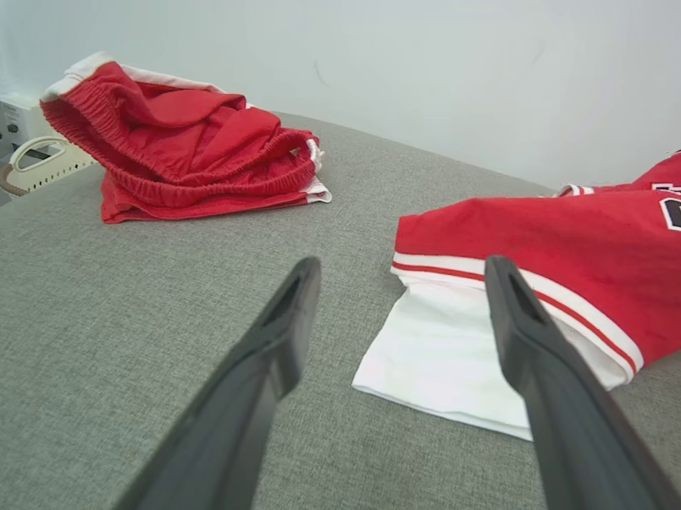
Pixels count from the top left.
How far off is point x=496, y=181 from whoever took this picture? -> Somewhere near 41.2 cm.
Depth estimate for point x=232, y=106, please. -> Around 35.5 cm.
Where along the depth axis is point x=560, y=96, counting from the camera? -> Somewhere near 52.3 cm.
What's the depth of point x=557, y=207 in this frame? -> That's 19.8 cm.
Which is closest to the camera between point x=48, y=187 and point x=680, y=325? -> Point x=680, y=325 is closest.
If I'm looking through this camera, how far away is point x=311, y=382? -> The depth is 20.3 cm.
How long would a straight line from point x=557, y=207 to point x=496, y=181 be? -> About 22.6 cm.
